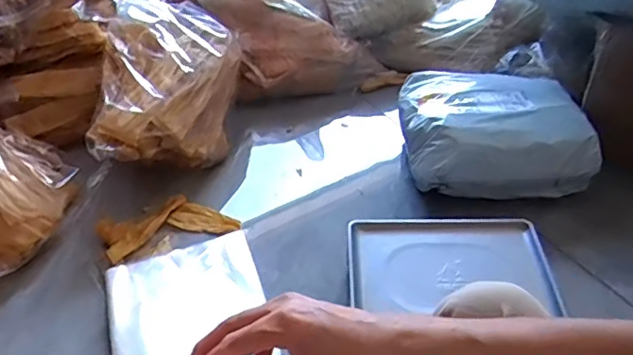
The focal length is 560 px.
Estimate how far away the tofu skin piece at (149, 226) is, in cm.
117.2
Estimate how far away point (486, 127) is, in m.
1.168
